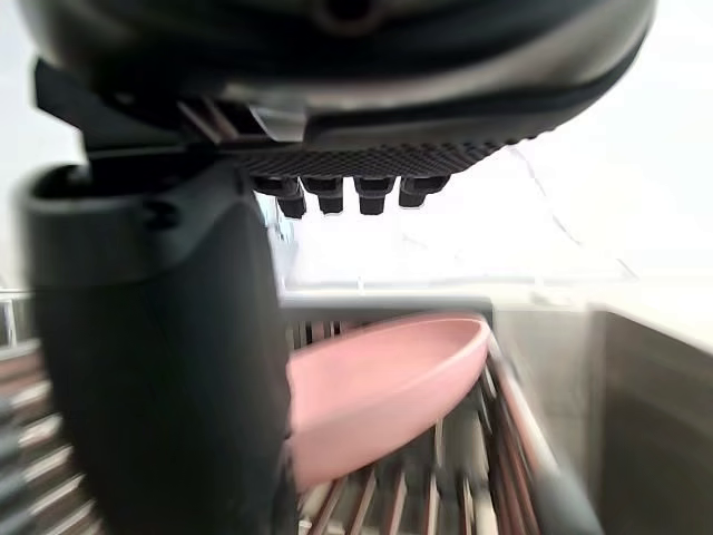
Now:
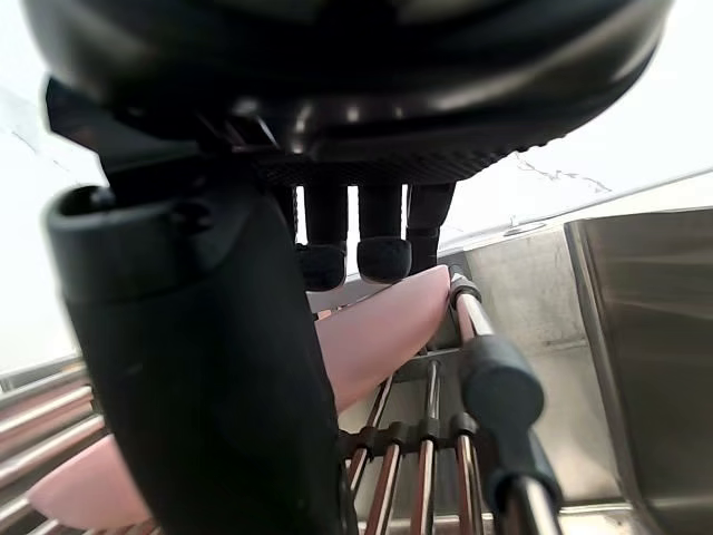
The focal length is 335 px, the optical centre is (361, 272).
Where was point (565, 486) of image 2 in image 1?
hidden
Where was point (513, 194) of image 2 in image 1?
[541, 255]
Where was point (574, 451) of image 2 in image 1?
hidden
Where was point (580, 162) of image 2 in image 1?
[611, 242]
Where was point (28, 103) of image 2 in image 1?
hidden
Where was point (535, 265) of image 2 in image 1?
[556, 338]
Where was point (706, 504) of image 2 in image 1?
out of view
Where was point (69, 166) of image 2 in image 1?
hidden
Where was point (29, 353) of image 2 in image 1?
hidden
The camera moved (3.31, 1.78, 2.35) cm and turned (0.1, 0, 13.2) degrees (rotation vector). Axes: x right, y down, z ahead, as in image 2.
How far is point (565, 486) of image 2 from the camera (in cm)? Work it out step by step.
Match in image 1: hidden, so can't triangulate
Depth ≈ 23.0 cm
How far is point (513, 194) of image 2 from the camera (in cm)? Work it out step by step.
Match in image 1: (541, 255)
Lens distortion: small
Without the rotation = (541, 255) rotated by (-0.1, 0, -13.2) degrees = (532, 215)
Parallax in y = 215 − 194 = 21 px
Pixels from centre = 215 − 272 = -57 px
Depth = (focal length × move down − pixels from centre × move ahead) ÷ parallax = (335 × 1.78 − (-57) × 2.35) ÷ 21 = (596.3 − (-133.95)) ÷ 21 = 730.25 ÷ 21 = 34.8 cm
